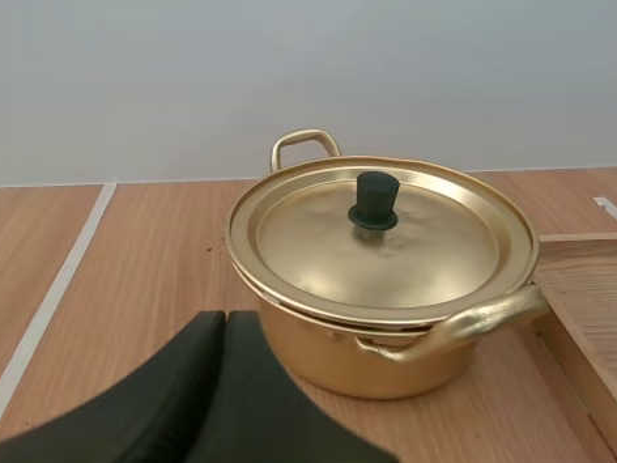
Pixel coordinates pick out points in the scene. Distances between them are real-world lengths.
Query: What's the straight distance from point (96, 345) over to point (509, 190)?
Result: 37 centimeters
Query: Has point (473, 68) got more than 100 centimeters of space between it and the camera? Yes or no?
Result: no
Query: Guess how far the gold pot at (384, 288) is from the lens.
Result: 24 centimeters
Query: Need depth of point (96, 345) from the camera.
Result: 31 centimeters
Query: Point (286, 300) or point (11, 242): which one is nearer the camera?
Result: point (286, 300)
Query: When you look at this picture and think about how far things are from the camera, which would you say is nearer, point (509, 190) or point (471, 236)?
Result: point (471, 236)
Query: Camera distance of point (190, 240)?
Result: 40 centimeters
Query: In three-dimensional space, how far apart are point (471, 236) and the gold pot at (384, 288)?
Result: 7 centimeters
